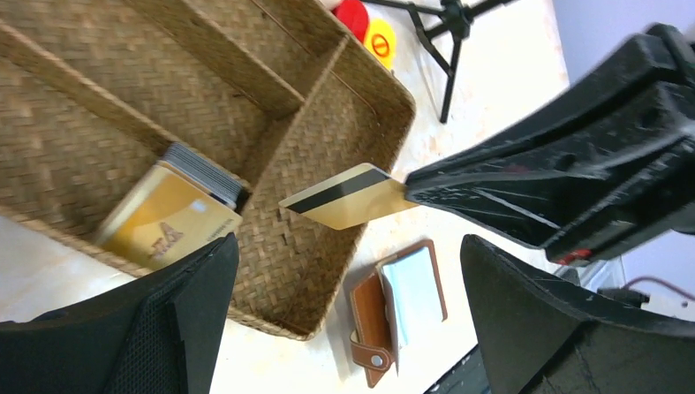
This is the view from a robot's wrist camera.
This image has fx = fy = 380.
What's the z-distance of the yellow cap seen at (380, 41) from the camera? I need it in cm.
approx. 40.0 centimetres

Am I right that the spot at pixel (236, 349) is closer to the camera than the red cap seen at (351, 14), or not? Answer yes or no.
yes

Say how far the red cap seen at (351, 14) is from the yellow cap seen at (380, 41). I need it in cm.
approx. 4.2 centimetres

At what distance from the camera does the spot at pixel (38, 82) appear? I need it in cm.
approx. 25.4 centimetres

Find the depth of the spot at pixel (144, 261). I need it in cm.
approx. 25.2 centimetres

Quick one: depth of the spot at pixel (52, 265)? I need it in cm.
approx. 25.5 centimetres

